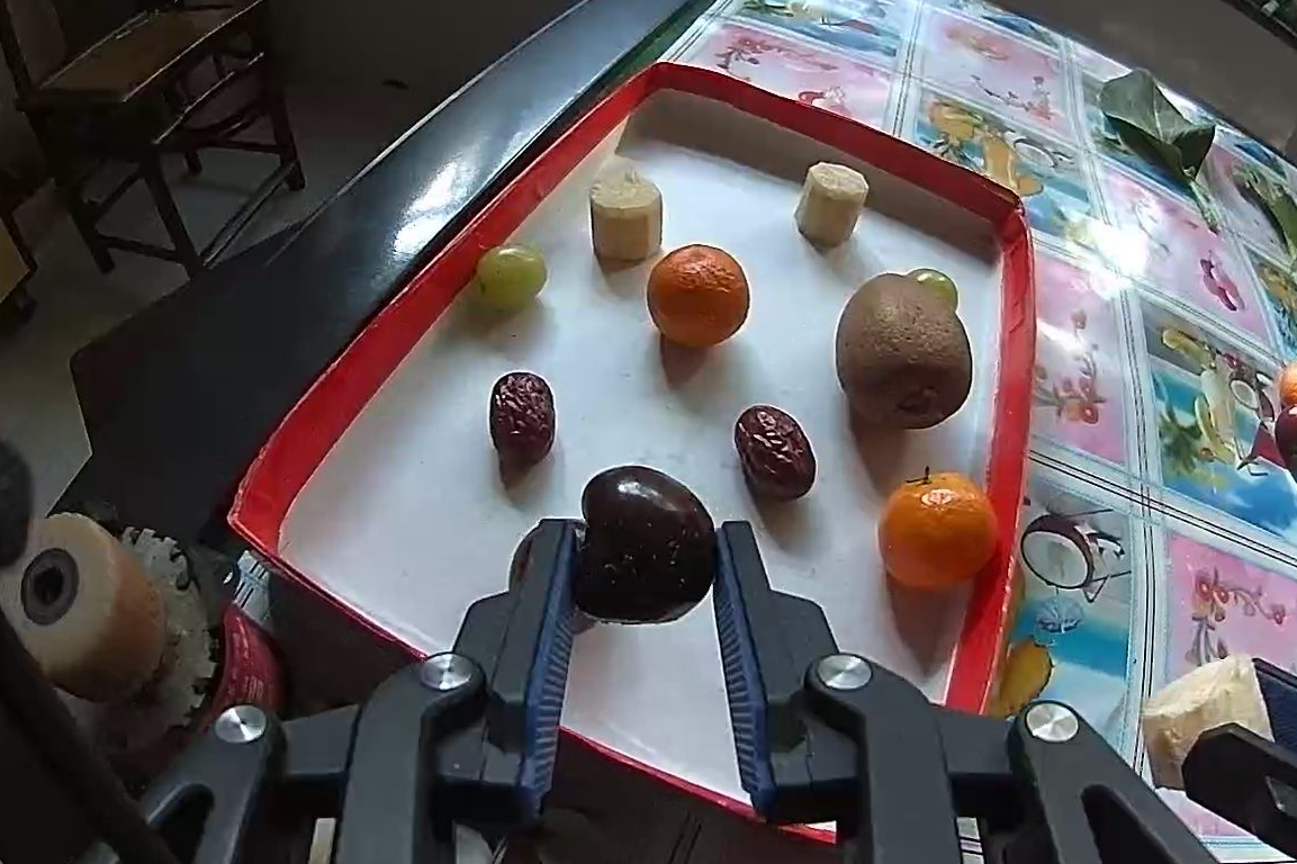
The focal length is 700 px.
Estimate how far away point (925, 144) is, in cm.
37.4
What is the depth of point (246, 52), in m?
1.123
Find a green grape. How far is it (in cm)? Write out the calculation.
Location: (512, 273)
Edge pixels: (475, 277), (546, 277)
Span in pixels = 546 - 475 = 71 px
True span ≈ 2.5 cm
Depth = focal length * true span / span in pixels = 700 * 2.5 / 71 = 24.6 cm
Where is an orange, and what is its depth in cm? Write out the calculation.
Location: (699, 294)
Edge pixels: (697, 244), (697, 347)
Span in pixels = 347 - 244 = 103 px
True span ≈ 3.5 cm
Depth = focal length * true span / span in pixels = 700 * 3.5 / 103 = 23.8 cm
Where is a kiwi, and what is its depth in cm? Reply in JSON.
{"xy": [899, 344], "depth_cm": 21.2}
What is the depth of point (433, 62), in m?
1.582
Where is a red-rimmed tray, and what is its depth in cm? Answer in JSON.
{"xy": [374, 496], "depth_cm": 20.1}
